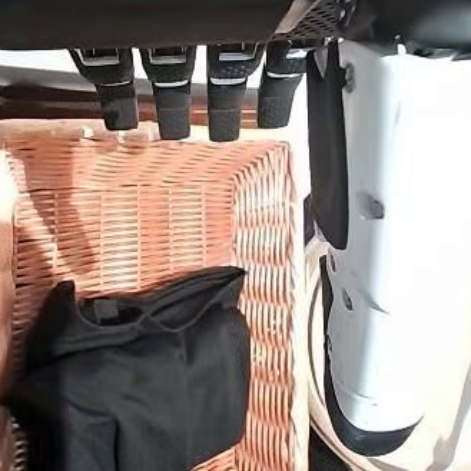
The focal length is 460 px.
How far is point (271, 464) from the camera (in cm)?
36.6
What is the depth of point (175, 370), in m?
0.324
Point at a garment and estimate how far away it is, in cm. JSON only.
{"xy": [135, 405], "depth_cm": 29.8}
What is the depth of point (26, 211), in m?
0.307
